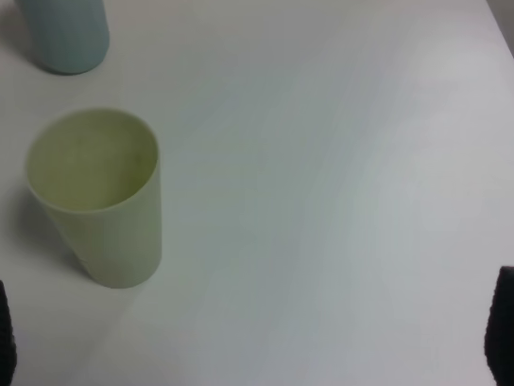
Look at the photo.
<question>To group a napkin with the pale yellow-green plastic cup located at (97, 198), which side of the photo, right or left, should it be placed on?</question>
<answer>left</answer>
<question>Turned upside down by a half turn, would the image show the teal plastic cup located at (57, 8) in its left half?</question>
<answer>no</answer>
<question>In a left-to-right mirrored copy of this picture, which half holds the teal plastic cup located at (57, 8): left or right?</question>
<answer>right</answer>
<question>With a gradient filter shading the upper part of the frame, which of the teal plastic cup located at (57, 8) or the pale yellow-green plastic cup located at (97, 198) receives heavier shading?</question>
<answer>the teal plastic cup</answer>
